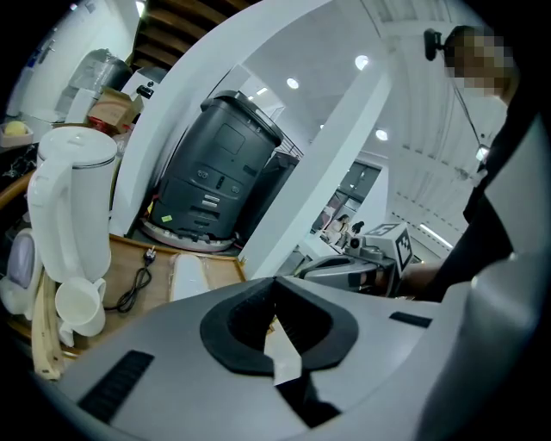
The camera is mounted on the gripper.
camera-to-large dark grey box-shaped machine at column 215, row 171 distance ... 69.5 cm.
direct distance the large dark grey box-shaped machine at column 215, row 171–the surface at column 201, row 246 ... 51.4 cm.
closer to camera (the surface at column 232, row 238 vs the surface at column 337, row 186) ... The surface at column 337, row 186.
